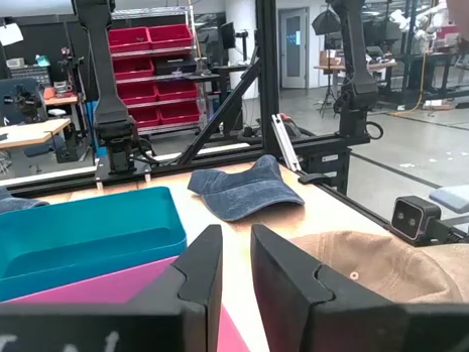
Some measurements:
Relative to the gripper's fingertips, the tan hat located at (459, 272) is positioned twenty-one centimetres to the right, twelve centimetres down and fifteen centimetres forward.
